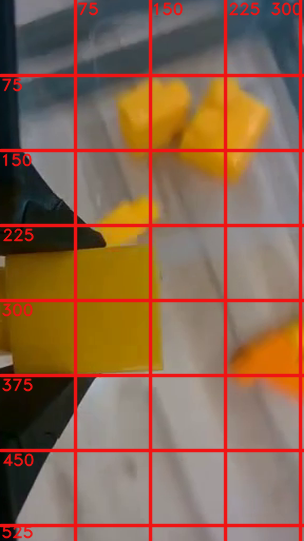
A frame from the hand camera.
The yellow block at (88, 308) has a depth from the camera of 85 mm.
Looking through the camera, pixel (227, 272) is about 338 mm away.
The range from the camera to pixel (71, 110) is 349 mm.
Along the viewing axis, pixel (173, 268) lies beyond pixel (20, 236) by 275 mm.
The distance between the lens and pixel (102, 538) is 322 mm.
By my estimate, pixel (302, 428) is 329 mm from the camera.
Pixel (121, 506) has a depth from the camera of 324 mm.
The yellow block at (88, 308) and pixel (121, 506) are 326 mm apart.
